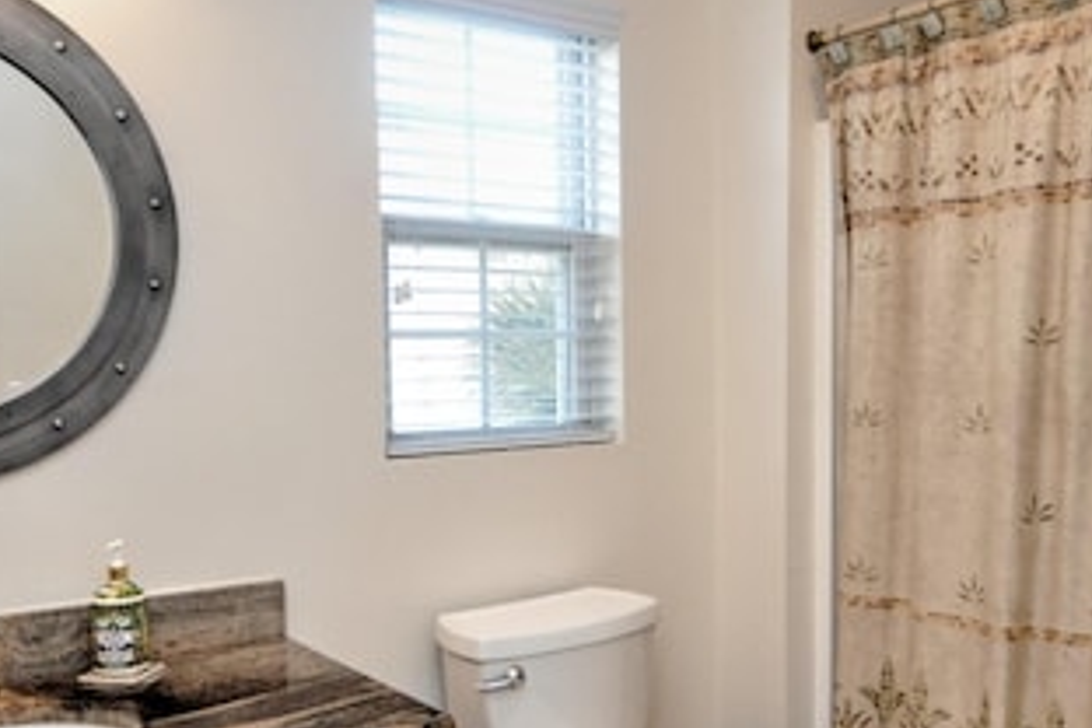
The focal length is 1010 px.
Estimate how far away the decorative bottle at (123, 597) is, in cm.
153.4
